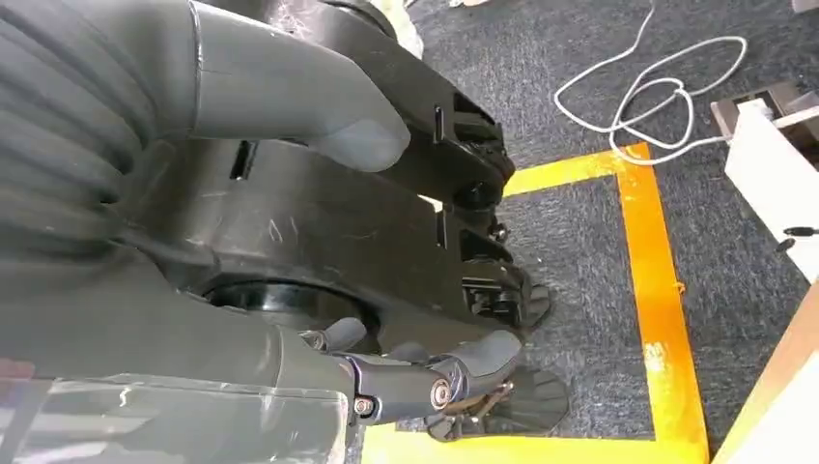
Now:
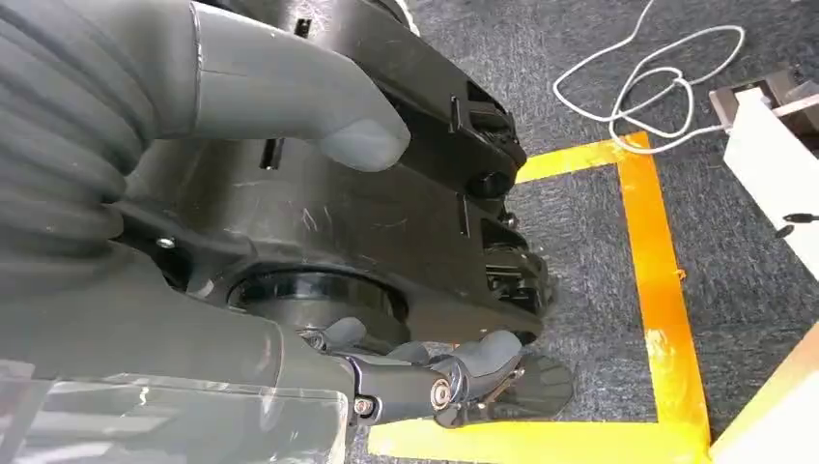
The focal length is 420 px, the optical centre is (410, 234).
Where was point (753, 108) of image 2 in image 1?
[753, 120]
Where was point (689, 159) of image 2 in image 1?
[689, 171]
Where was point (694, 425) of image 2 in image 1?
[693, 444]
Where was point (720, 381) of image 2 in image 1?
[719, 398]
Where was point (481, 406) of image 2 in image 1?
[474, 420]
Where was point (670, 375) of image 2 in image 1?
[668, 391]
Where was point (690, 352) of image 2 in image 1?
[688, 368]
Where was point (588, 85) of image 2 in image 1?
[589, 96]
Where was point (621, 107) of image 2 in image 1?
[622, 118]
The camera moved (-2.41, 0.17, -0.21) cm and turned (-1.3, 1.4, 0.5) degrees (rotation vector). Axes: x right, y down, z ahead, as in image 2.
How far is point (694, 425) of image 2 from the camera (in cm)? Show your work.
Same point in image 1: (693, 444)
Lens distortion: small
With the camera's turn undone = (693, 444) rotated by (1.3, -1.4, -0.5) degrees = (677, 427)
Shift in x = 677 - 694 = -17 px
Pixels from centre = 677 - 410 = 267 px
Depth = (focal length * move right - pixels from centre * move ahead) / shift = (420 * (-2.41) - 267 * (-0.21)) / (-17) = (-1012.2 - (-56.07)) / (-17) = -956.13 / (-17) = 56.2 cm
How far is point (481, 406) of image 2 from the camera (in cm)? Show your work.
Same point in image 1: (474, 420)
Lens distortion: small
With the camera's turn undone = (474, 420) rotated by (1.3, -1.4, -0.5) degrees = (465, 408)
Shift in x = 465 - 481 = -16 px
Pixels from centre = 465 - 410 = 55 px
Depth = (focal length * move right - pixels from centre * move ahead) / shift = (420 * (-2.41) - 55 * (-0.21)) / (-16) = (-1012.2 - (-11.55)) / (-16) = -1000.65 / (-16) = 62.5 cm
